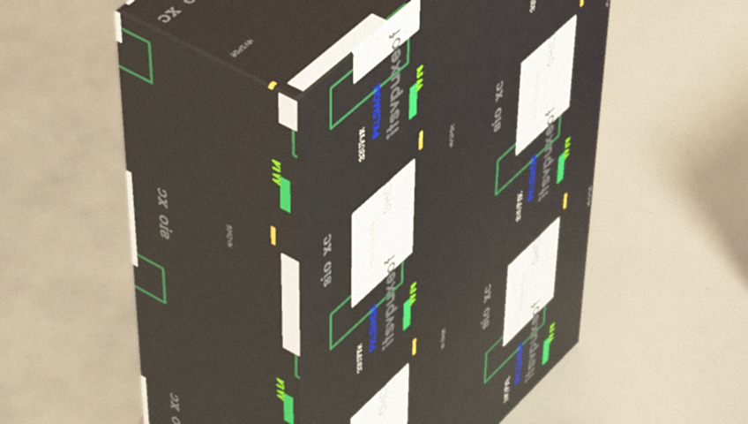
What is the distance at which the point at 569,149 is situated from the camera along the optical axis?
0.850m

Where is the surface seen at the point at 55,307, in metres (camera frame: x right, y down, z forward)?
(-0.275, 0.082, 2.198)

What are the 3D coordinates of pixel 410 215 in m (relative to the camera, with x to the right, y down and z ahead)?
(0.011, 0.001, 0.771)

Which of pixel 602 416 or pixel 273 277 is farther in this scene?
pixel 602 416

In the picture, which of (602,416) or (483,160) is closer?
(483,160)

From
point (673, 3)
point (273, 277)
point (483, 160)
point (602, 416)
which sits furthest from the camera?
point (673, 3)

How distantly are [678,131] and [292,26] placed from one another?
1.139ft

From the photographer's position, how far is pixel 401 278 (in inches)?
30.89

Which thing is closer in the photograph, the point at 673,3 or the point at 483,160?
the point at 483,160

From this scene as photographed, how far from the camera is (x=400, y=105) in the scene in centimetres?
73.5

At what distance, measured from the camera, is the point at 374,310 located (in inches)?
30.63

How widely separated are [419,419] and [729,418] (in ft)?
0.422

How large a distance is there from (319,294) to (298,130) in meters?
0.070

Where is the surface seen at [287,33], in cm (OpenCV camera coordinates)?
(-2.4, -4.9, 70.4)

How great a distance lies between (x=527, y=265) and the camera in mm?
862

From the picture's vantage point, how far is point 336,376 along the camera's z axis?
0.776 m

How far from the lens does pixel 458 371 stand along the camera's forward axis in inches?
33.53

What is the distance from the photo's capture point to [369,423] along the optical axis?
2.658ft

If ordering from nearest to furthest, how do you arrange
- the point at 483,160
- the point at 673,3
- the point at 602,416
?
the point at 483,160
the point at 602,416
the point at 673,3

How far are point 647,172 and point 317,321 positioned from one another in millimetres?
286

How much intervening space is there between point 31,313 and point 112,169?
195mm

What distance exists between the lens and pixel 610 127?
3.354 ft

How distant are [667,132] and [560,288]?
0.148m
